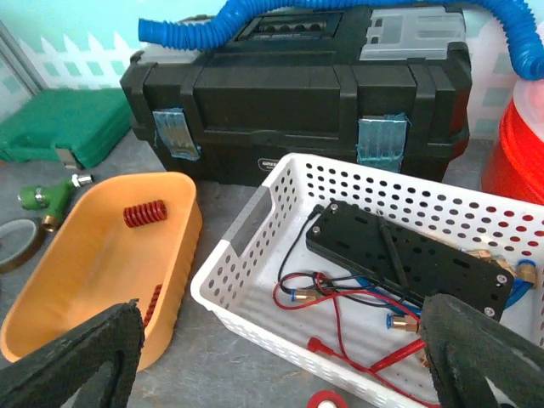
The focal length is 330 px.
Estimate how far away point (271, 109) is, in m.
0.339
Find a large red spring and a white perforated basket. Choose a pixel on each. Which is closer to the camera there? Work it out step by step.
Large red spring: at (148, 212), depth ≈ 44.1 cm
White perforated basket: at (233, 284), depth ≈ 34.0 cm
Compare the depths: 34.0 < 44.1
Answer: white perforated basket
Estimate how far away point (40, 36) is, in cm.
66.2
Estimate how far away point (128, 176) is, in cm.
43.7
